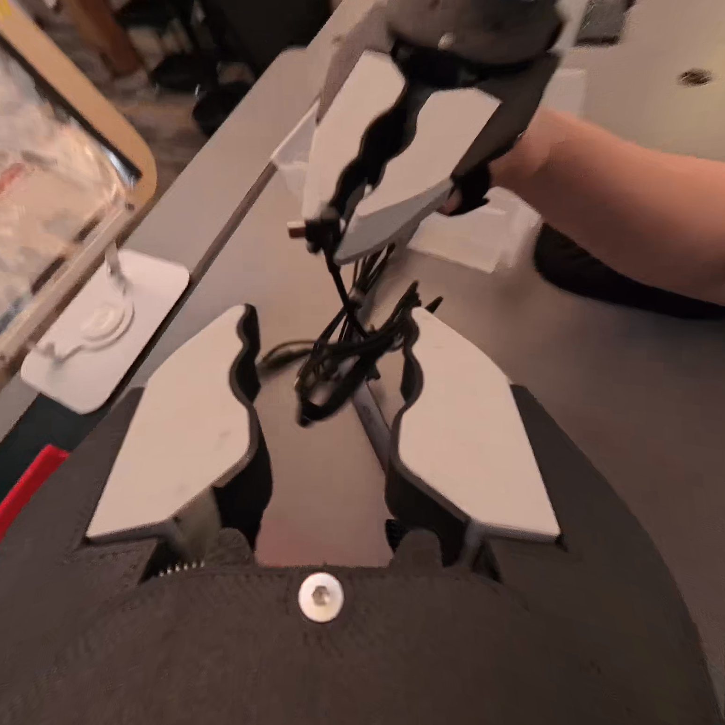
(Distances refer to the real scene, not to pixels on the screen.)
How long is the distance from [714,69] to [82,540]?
0.793 m

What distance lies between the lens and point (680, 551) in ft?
1.019

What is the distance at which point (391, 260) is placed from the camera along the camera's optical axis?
1.515 feet

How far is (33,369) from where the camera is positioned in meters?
0.471

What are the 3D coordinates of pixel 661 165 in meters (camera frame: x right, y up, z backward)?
(0.209, 0.142, -0.274)

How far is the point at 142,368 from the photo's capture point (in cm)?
45.1

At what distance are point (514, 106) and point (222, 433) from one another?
0.547ft

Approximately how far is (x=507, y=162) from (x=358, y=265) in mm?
235

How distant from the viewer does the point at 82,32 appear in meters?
2.091

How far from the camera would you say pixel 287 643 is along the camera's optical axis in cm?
4.8

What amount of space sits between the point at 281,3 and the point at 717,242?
3.487 feet

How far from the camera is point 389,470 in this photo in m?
0.077

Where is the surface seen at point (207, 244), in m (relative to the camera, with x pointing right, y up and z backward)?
(-0.231, 0.177, -0.525)

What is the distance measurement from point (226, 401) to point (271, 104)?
0.761m

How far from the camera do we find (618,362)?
14.70 inches

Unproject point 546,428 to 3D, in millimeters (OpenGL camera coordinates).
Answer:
(38, -13, -84)

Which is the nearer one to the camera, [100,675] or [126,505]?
[100,675]

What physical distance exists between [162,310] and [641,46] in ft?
2.570

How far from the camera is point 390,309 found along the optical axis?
1.426 feet
